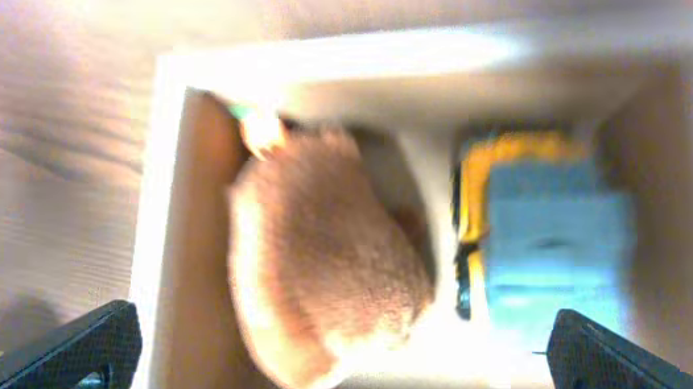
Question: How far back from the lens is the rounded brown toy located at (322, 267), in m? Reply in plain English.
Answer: Measured from the camera, the rounded brown toy located at (322, 267) is 0.152 m away.

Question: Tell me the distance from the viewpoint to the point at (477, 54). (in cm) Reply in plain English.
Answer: The point at (477, 54) has a depth from the camera of 14.0 cm.

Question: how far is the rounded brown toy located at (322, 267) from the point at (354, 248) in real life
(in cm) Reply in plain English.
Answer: The actual distance between the point at (354, 248) and the rounded brown toy located at (322, 267) is close to 1.4 cm.

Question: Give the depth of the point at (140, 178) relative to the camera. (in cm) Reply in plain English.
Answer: The range from the camera to the point at (140, 178) is 27.3 cm.

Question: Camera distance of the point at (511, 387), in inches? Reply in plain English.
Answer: Relative to the camera, the point at (511, 387) sits at a depth of 8.2 in.

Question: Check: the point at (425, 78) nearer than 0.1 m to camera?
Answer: No.

